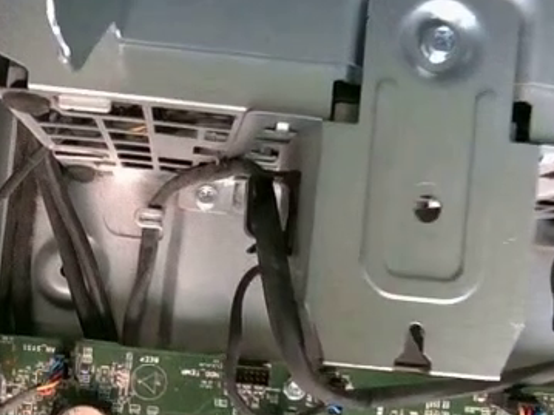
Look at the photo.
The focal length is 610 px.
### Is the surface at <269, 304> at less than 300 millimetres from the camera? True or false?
true

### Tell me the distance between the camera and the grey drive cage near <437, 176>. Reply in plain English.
138 millimetres or so.

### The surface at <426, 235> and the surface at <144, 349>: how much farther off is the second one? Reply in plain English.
By about 66 millimetres.

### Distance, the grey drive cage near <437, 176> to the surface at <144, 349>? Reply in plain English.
They're about 116 millimetres apart.

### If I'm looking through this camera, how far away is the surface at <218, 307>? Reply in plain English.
The camera is 223 millimetres from the surface at <218, 307>.

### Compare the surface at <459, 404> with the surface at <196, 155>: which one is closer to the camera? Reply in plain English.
That would be the surface at <196, 155>.

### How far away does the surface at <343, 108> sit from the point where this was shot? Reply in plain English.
About 141 millimetres from the camera.

